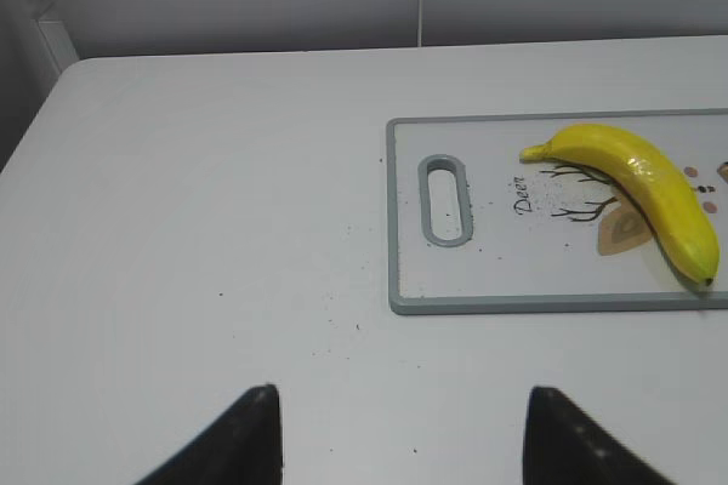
[request] What's the horizontal offset of the banana at column 643, row 195 from the tool tip in this view? (Unit: mm) Roughly is fine. Leave out the unit. Use signs: + is right.
[reply] 188
